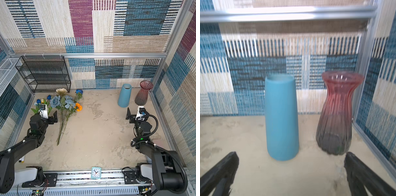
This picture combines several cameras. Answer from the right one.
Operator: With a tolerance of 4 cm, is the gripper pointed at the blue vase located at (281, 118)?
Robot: No.
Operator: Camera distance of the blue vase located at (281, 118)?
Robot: ~26.2 cm.
